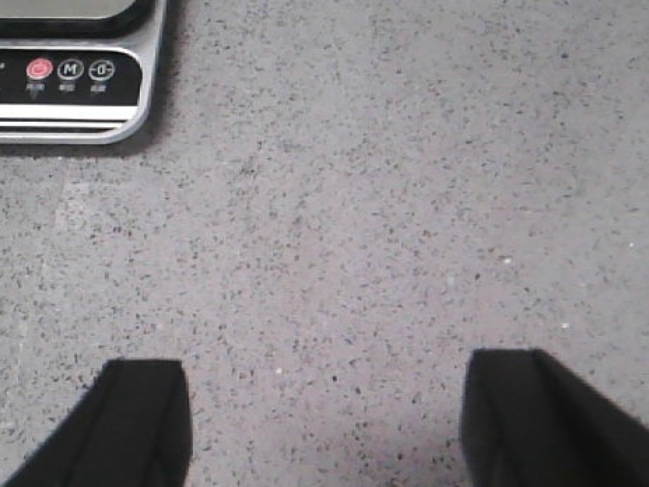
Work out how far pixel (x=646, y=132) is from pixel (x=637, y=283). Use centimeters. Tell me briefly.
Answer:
Close to 8.0cm.
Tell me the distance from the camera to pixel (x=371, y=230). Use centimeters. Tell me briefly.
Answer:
30.6cm or so.
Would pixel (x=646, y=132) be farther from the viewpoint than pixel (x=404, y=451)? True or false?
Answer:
True.
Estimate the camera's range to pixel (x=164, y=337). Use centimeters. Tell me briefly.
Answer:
Roughly 28.4cm.
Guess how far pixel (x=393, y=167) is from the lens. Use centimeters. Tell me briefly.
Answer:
Close to 32.0cm.
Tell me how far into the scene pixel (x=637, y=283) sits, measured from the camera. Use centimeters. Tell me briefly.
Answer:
29.4cm.
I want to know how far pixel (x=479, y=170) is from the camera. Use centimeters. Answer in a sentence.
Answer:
Pixel (x=479, y=170) sits about 31.9cm away.
